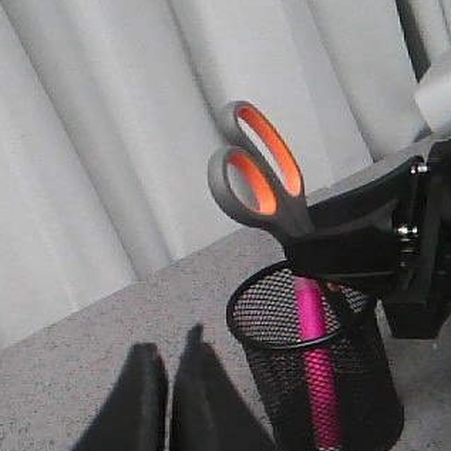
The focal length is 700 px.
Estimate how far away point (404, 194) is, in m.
0.35
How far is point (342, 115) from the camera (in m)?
0.72
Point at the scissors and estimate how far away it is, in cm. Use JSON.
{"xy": [278, 208], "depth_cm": 35.7}
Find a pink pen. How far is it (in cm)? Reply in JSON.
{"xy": [309, 300], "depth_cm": 41.9}
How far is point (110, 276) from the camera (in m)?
0.68
